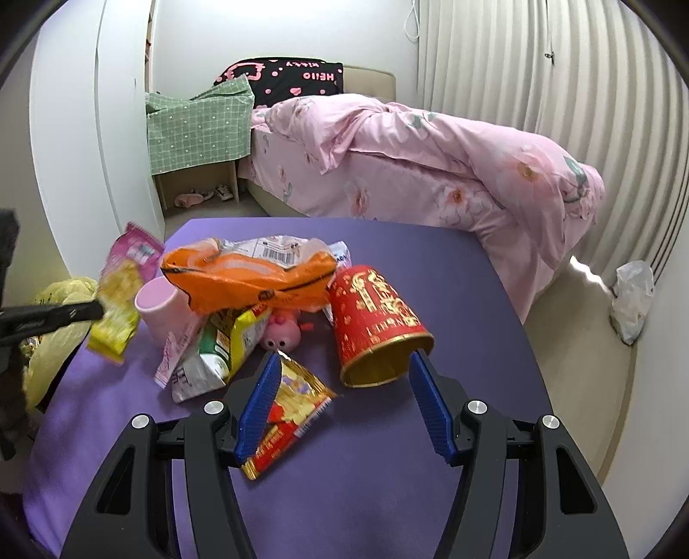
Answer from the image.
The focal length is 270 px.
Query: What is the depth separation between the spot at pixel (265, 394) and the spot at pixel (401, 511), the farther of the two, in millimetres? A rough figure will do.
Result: 38 mm.
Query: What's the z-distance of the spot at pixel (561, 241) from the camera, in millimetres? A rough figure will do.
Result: 307 mm.
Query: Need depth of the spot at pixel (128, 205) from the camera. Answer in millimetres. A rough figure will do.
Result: 682 mm.
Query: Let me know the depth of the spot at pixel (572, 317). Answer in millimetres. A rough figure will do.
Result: 1013 mm.
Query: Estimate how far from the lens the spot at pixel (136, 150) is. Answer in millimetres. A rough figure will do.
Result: 828 mm.
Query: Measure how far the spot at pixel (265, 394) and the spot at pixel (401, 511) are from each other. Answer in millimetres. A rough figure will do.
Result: 135 mm.
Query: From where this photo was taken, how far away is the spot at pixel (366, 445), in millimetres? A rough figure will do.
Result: 171 mm.
